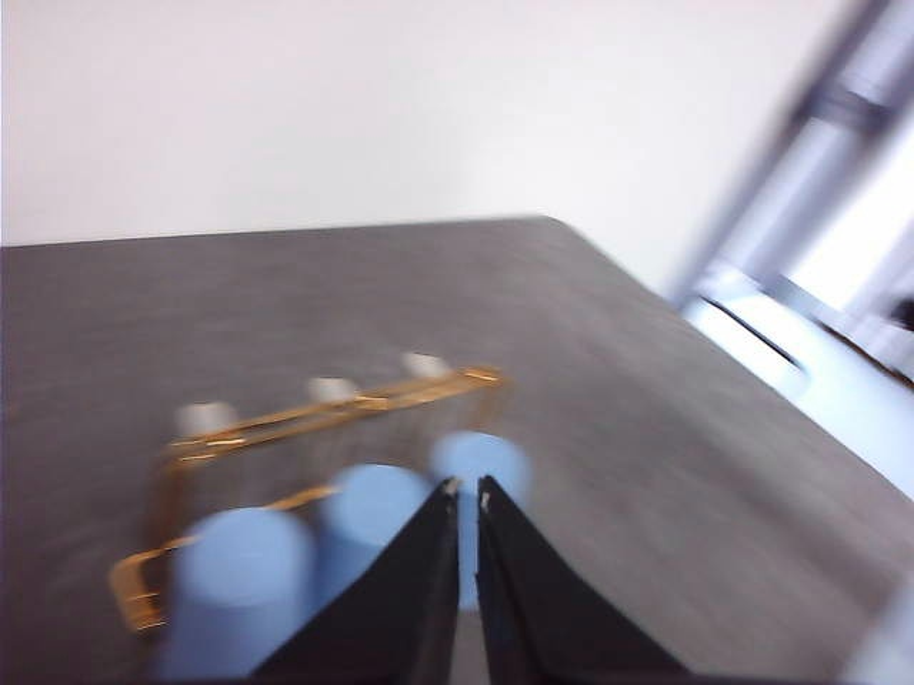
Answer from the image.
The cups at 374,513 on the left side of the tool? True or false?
true

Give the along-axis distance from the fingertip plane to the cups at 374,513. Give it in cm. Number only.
21.1

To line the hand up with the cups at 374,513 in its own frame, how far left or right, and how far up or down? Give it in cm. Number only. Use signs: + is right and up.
(-5.5, -15.2)

